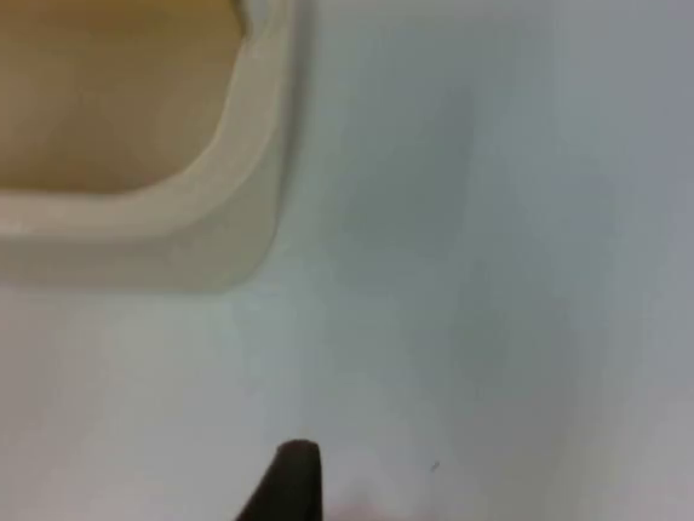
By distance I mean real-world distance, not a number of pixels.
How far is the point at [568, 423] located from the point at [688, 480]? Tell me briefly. Around 6.7 centimetres, point to point.
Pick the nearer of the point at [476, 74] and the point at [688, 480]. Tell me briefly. The point at [688, 480], by the look of it.
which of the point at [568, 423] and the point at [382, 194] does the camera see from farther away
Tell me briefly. I'd go with the point at [382, 194].
